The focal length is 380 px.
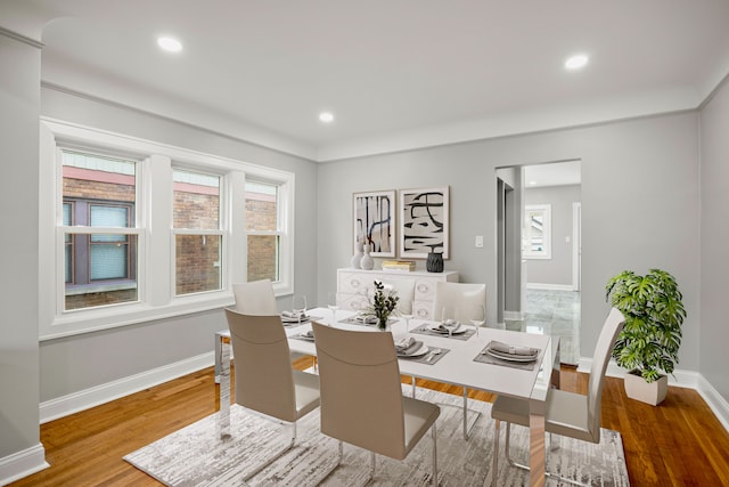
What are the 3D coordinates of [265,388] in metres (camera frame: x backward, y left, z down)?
(-2.01, 0.53, 0.77)

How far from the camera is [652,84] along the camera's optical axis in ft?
10.4

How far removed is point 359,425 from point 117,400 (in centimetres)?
246

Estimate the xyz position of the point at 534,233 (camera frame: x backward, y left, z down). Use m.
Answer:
(-9.48, -4.28, -0.26)

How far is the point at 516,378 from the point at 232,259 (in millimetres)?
3283

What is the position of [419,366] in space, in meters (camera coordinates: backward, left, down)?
(-1.83, -0.27, 0.59)

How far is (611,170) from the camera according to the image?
11.8 feet

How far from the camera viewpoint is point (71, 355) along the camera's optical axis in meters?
2.86

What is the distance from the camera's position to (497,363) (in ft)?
6.12

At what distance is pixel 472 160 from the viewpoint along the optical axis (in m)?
4.25

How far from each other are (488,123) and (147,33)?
3.17 meters

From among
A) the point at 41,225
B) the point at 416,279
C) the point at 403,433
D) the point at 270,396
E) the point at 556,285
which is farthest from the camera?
the point at 556,285

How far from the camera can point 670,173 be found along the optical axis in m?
3.36

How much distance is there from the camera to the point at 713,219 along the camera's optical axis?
2963 millimetres

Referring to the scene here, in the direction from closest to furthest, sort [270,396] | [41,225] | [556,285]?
[270,396], [41,225], [556,285]

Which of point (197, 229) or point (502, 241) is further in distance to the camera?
point (502, 241)

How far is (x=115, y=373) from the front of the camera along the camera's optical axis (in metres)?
3.13

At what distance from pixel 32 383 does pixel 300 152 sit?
3.63 metres

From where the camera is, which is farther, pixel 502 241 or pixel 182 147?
pixel 502 241

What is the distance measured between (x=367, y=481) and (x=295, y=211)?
353 centimetres

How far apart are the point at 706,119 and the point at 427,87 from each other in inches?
90.3

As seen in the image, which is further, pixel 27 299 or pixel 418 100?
pixel 418 100

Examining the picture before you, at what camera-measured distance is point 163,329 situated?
351cm
